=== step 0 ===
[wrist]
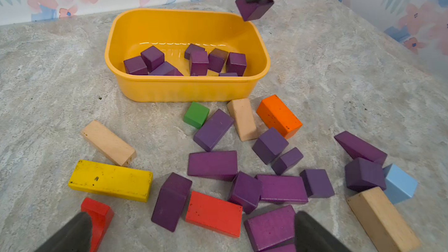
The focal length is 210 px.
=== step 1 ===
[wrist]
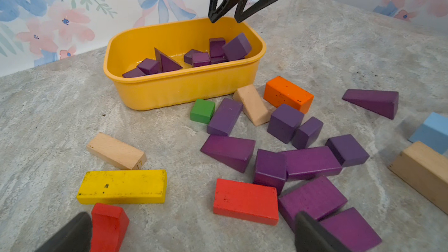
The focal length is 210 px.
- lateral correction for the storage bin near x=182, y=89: left by 0.015 metres
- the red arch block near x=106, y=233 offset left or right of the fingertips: left by 0.078 metres
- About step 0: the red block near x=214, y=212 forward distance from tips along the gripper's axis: 0.091 metres
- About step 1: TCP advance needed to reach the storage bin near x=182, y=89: 0.212 metres
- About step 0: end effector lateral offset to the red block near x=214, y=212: right by 0.023 metres
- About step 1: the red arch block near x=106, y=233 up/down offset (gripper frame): down by 0.097 metres
